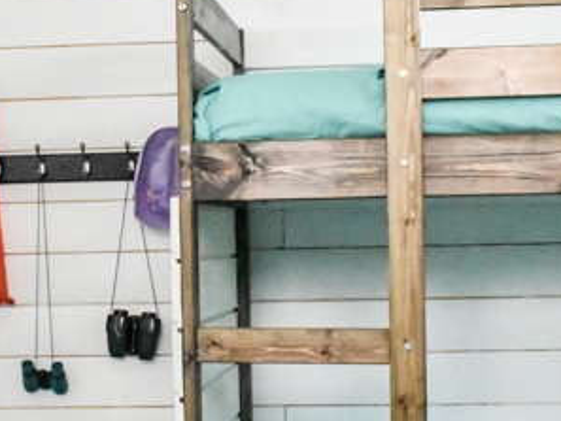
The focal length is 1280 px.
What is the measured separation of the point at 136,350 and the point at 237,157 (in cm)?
103

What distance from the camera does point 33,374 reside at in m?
3.30

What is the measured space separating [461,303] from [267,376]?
532 millimetres

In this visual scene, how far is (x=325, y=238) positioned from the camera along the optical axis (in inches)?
131

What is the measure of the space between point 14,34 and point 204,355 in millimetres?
1321

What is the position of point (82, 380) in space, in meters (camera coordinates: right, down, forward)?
(-0.53, 0.45, 3.35)

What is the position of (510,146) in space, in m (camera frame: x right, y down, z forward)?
(0.42, -0.12, 2.42)

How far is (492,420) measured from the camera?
3285 millimetres

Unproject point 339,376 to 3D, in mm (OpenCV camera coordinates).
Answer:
(151, 431, 3323)

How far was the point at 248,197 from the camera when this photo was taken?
2444mm

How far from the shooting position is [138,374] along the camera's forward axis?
11.0 feet

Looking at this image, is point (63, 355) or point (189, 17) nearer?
point (189, 17)

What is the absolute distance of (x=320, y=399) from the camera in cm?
332

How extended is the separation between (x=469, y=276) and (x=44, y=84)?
1.22 metres

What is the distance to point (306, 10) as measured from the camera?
11.0 feet

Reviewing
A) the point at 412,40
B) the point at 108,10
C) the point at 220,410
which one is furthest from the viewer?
the point at 108,10

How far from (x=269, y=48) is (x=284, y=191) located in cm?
99

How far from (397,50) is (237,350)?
0.64m

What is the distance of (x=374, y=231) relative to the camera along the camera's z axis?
3.31 m

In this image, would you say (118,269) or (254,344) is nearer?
(254,344)

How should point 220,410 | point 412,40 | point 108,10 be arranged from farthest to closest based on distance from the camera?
point 108,10
point 220,410
point 412,40

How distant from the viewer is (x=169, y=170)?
3222 millimetres

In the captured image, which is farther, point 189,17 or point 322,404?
point 322,404
